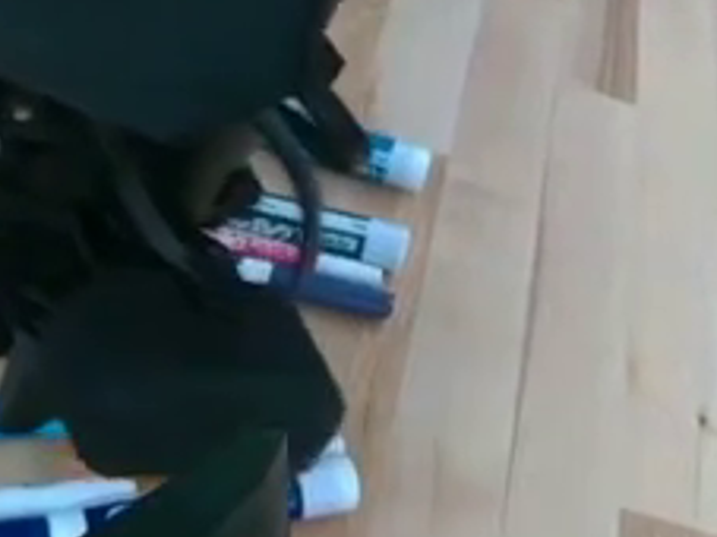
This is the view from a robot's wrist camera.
Next, the distance between pixel (x=191, y=235) and pixel (x=434, y=292). [millimeters] No need to be exact.
Approx. 171 mm.
Estimate how far from the lens pixel (x=399, y=61) is. [millimeters] No need to be exact.
Approx. 480 mm.
Estimate depth: pixel (x=434, y=292). [millimeters] No need to be exact.
Approx. 403 mm.
Along the viewing direction, how far away is pixel (x=374, y=108)? [millimeters] No need to be exact.
Approx. 456 mm.
Measure the straight-line distance from pixel (x=709, y=254) to pixel (x=374, y=108). [millimeters] No need to be exact.
Approx. 165 mm.
how far away is pixel (x=131, y=377) from pixel (x=399, y=61)
[millimeters] No need to be exact.
Approx. 296 mm.
At what distance from the camera does pixel (x=191, y=235) appear? [millimeters] No need to be exact.
Approx. 247 mm.
